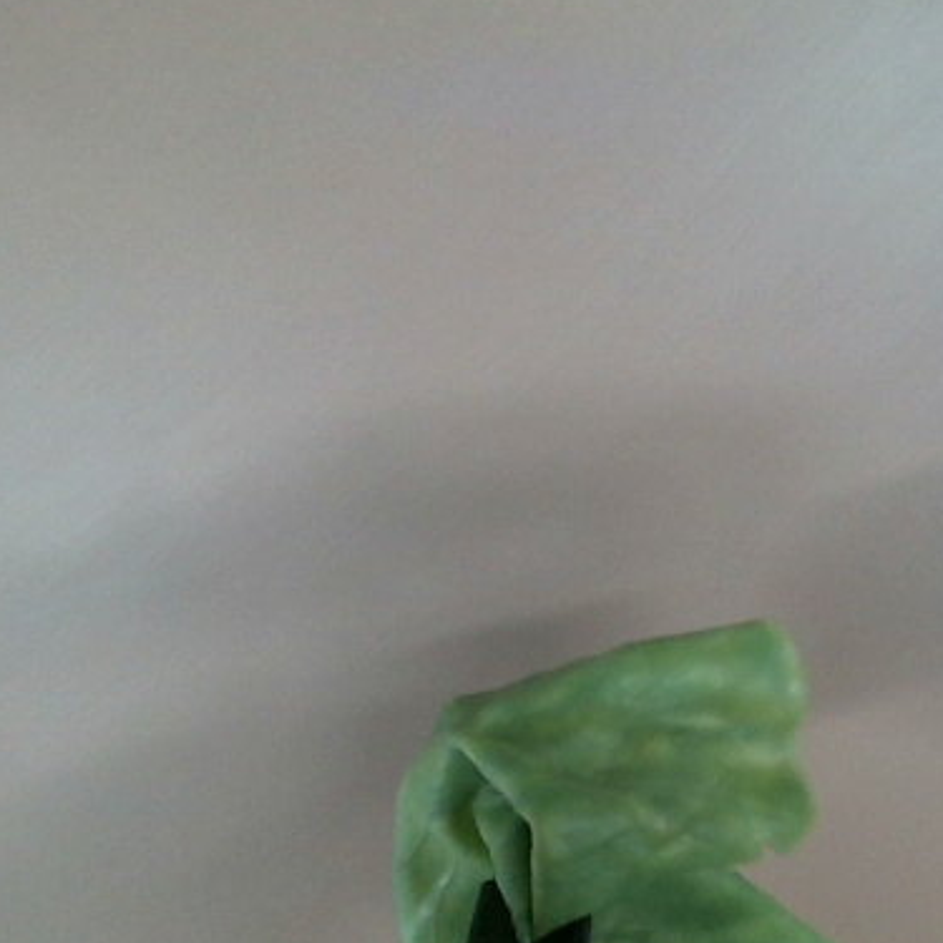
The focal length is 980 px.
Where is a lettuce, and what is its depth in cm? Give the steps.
Position in the image: (607, 785)
Edges: (399, 905), (802, 834)
Apparent span = sqrt((802 - 399)^2 + (905 - 834)^2) = 409 px
Physical span ≈ 7.4 cm
Distance from the camera = focal length * physical span / apparent span = 980 * 7.4 / 409 = 17.7 cm
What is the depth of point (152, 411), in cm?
26.7
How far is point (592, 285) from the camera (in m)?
0.247
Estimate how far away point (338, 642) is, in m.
0.280
